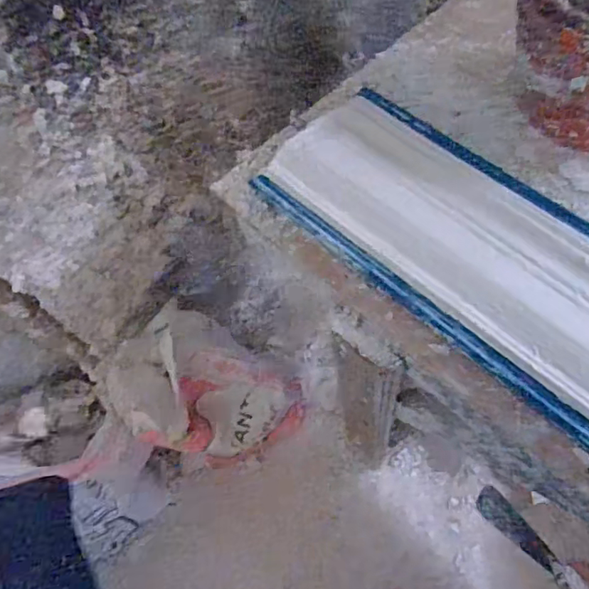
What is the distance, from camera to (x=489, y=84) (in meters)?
0.714

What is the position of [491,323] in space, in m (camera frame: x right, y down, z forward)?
(0.194, 0.028, 0.513)

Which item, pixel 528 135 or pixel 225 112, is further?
pixel 225 112

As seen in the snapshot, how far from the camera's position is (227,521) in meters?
1.337

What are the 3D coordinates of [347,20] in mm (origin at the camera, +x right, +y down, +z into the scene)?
(107, -540, 1057)

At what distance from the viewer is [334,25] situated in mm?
1048

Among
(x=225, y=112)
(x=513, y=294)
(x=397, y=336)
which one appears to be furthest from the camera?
(x=225, y=112)

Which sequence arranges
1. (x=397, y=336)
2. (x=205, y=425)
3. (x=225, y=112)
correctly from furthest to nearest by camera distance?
(x=205, y=425), (x=225, y=112), (x=397, y=336)

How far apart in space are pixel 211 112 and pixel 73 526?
84.4 centimetres

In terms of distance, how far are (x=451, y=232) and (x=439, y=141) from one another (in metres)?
0.123

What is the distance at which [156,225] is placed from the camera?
0.986 metres

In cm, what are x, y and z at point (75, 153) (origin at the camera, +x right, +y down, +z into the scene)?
(-28.6, -18.9, 76.6)

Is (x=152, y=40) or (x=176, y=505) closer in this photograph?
(x=152, y=40)

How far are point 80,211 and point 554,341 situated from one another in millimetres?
668

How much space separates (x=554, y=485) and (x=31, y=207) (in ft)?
2.358

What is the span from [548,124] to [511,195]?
0.161m

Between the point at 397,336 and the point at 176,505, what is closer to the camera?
the point at 397,336

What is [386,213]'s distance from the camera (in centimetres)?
58.4

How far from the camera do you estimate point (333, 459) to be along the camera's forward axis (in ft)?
4.225

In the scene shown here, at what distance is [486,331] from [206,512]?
104.5cm

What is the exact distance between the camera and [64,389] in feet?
3.954

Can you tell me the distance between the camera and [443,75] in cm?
74.5

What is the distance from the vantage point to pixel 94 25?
26.70 inches
